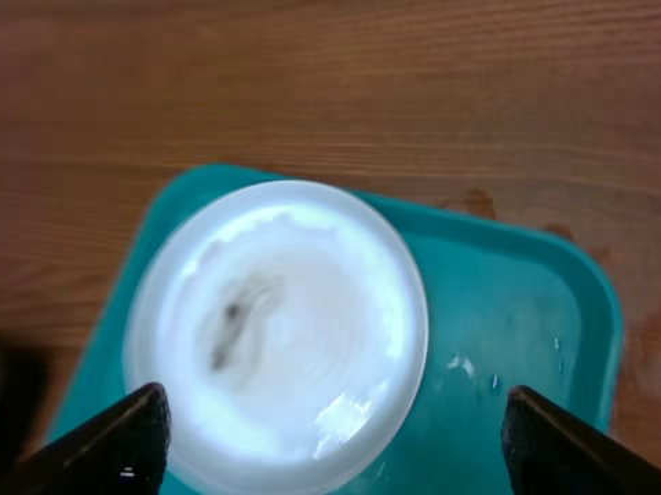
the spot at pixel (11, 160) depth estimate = 38 cm.
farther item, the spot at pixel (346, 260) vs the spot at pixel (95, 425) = The spot at pixel (346, 260).
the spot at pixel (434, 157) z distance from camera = 29 cm.
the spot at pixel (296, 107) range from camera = 32 cm.
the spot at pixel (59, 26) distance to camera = 42 cm.
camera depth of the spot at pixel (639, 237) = 24 cm.
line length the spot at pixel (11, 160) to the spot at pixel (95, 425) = 40 cm.
